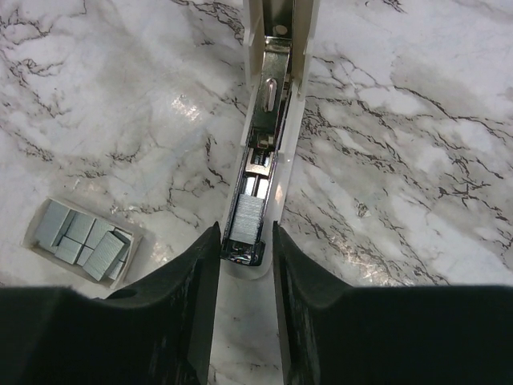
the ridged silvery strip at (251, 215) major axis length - 2.2 cm
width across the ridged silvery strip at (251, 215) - 1.2 cm
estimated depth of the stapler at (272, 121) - 14.0 cm
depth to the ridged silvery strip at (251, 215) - 14.8 cm
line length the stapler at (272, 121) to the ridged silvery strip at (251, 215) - 4.4 cm
